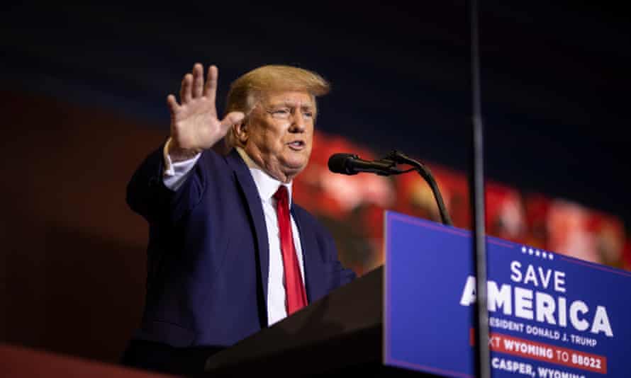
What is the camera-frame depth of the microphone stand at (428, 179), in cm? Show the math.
Opposite edges: (387, 155), (452, 224)
Actual size across the line of sight ~ 16.6 cm
Size in pixels = sqrt((452 - 387)**2 + (224 - 155)**2) = 95 px
Focal length ~ 3820 px
Depth = focal length * actual size / size in pixels = 3820 * 16.6 / 95 = 667.5 cm
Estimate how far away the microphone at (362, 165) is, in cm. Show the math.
Opposite edges: (327, 163), (397, 165)
Actual size across the line of sight ~ 12.2 cm
Size in pixels = sqrt((397 - 327)**2 + (165 - 163)**2) = 70 px
Depth = focal length * actual size / size in pixels = 3820 * 12.2 / 70 = 665.8 cm
